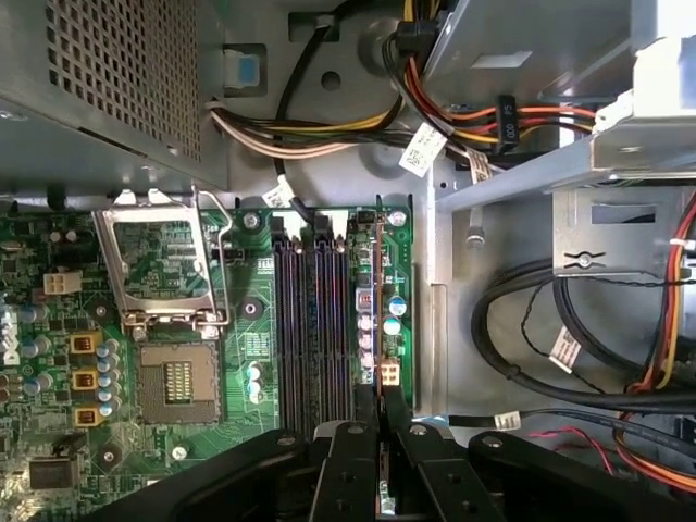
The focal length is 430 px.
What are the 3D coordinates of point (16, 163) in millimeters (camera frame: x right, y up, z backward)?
(-103, 32, -131)

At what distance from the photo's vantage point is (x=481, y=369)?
23.3 cm

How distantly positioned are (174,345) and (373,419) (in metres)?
0.125

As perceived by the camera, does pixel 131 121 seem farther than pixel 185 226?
No

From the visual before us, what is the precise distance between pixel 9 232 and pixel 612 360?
29.5 cm

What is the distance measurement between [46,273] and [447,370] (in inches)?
8.33

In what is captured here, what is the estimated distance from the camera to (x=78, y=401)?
215mm

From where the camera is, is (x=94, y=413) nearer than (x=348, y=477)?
No

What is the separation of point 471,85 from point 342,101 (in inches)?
2.71

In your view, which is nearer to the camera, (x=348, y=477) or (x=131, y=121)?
(x=348, y=477)

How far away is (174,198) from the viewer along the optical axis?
0.188 m

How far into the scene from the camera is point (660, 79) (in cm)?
6.7

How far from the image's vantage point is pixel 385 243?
0.212 m

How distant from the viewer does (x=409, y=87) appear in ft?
0.562

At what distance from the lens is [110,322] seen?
214mm

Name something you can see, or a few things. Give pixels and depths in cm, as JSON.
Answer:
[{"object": "motherboard", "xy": [65, 435], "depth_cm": 21.7}]

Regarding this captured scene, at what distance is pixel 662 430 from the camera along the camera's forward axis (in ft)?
0.770

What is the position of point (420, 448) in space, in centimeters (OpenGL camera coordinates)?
(1.8, -4.5, -10.5)
